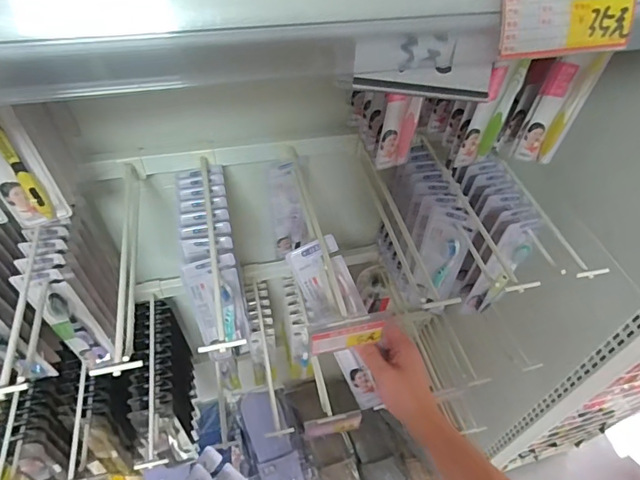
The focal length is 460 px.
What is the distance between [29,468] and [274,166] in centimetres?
57.7

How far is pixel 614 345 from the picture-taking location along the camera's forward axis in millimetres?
643

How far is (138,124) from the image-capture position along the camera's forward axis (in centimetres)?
56.6

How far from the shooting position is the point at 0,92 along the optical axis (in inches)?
13.85

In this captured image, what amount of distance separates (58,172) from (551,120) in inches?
19.96

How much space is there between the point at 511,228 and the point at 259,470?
934mm

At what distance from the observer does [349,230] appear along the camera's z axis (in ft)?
2.604

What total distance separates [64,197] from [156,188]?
20.6cm

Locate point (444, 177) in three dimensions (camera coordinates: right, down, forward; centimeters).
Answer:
(16.5, -8.3, 60.0)

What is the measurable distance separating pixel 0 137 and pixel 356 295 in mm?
365

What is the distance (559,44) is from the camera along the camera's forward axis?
20.6 centimetres

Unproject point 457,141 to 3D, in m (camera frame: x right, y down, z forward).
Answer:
(0.159, -0.114, 0.522)

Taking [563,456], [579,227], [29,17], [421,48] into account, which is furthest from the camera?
[563,456]

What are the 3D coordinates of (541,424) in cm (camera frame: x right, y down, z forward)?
(47.2, 39.3, 95.2)

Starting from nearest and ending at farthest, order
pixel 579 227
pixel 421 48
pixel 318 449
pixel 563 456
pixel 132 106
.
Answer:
pixel 421 48
pixel 132 106
pixel 579 227
pixel 318 449
pixel 563 456

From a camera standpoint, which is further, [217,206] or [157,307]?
[157,307]

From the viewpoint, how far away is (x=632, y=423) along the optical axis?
1.714 meters

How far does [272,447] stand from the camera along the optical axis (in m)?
1.165

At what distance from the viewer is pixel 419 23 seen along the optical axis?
0.669 ft

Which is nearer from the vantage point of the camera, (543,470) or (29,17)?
(29,17)

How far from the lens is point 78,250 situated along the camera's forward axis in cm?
54.0

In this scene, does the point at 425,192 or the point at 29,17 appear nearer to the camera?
the point at 29,17

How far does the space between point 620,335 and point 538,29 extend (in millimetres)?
584
